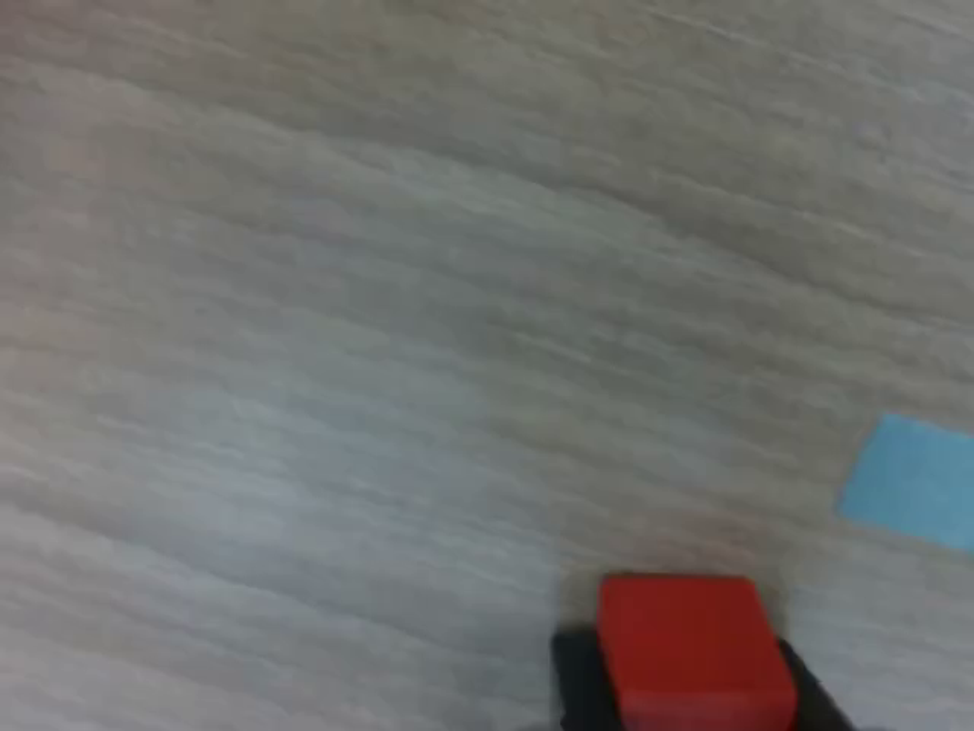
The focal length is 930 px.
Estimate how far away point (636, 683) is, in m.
0.131
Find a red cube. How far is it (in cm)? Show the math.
Location: (694, 663)
Endpoints: (603, 652), (779, 652)
Apparent size = 779 - 603 = 176 px
True size ~ 2.5 cm
Distance from the camera = focal length * true size / apparent size = 930 * 2.5 / 176 = 13.2 cm
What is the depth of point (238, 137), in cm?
13.1
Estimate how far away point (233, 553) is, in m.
0.164
